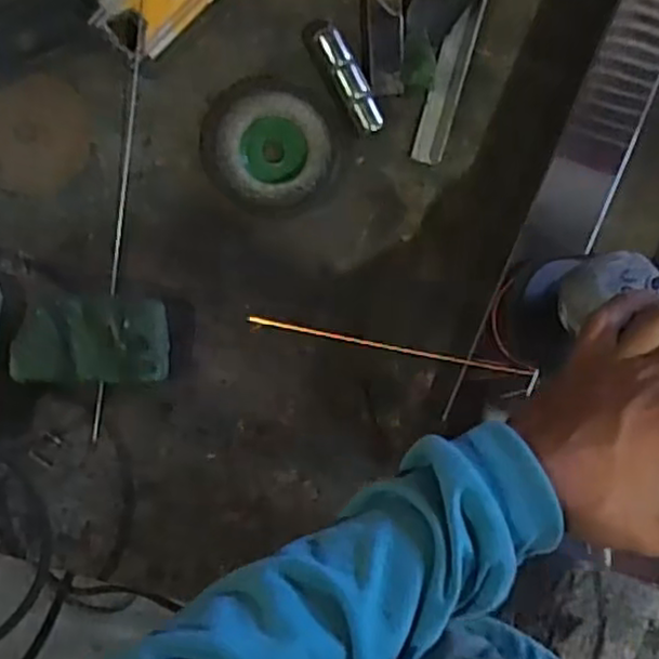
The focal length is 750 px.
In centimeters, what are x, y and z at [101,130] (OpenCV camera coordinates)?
(-16.1, -14.0, 52.3)

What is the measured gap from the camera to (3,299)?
50.8 centimetres

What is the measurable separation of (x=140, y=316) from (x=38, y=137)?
14.5cm

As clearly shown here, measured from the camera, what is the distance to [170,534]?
55.4 cm

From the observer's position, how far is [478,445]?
1.192ft

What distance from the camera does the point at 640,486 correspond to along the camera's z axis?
35.8 centimetres

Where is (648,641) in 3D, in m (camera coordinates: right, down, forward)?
(0.257, 0.251, 0.604)

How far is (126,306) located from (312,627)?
0.896 ft

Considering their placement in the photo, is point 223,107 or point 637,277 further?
point 223,107

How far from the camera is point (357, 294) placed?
21.76 inches

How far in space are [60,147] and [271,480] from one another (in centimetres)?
28.2

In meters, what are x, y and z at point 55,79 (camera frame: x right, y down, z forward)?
(-0.191, -0.174, 0.517)

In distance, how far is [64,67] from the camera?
51.8cm

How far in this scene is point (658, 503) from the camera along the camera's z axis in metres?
0.362

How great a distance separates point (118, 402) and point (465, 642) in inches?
11.13

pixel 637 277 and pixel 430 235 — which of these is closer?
pixel 637 277

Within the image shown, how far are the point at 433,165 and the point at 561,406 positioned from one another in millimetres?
244

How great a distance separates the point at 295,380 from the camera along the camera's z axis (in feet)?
1.805

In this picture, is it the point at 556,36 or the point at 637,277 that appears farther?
the point at 556,36

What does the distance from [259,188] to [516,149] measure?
0.651 feet

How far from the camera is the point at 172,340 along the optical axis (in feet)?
1.757
